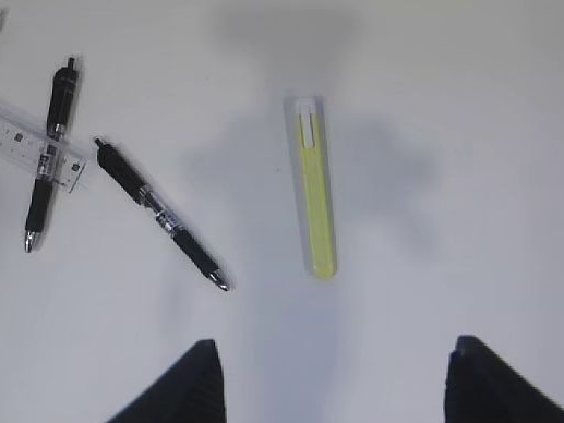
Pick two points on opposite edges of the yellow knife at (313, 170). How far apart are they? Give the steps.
Actual span ≈ 12.8 cm
Opposite edges: (306, 99), (325, 279)
Span in the image = sqrt((325 - 306)^2 + (279 - 99)^2) = 181 px
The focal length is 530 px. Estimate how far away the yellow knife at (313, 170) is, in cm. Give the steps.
Distance from the camera = focal length * actual span / span in the image = 530 * 12.8 / 181 = 37.5 cm
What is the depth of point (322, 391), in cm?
37.4
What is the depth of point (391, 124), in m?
0.382
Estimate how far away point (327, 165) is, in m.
0.384
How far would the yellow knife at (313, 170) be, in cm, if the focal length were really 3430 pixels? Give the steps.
Distance from the camera = focal length * actual span / span in the image = 3430 * 12.8 / 181 = 242.6 cm
